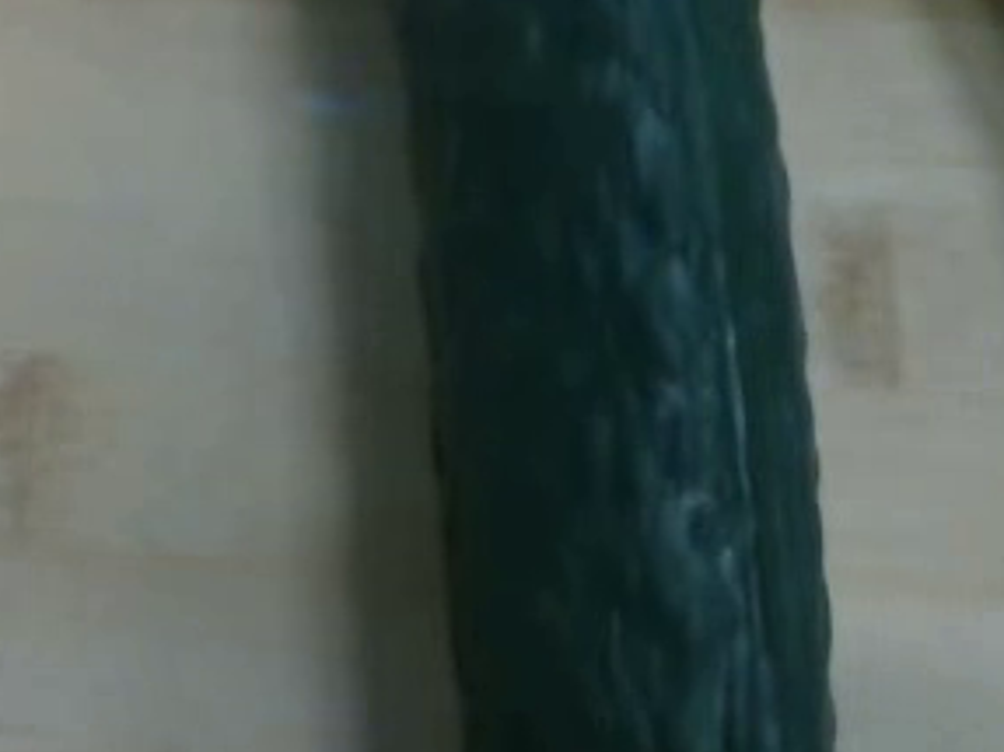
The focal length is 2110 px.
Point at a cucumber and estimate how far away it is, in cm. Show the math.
Position in the image: (624, 414)
Edges: (438, 456), (811, 418)
Size in pixels = √((811 − 438)² + (456 − 418)²) = 375 px
True size ≈ 3.7 cm
Distance = focal length × true size ÷ size in pixels = 2110 × 3.7 ÷ 375 = 20.8 cm
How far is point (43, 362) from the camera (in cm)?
25.0
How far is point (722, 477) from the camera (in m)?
0.203
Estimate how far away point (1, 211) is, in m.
0.256
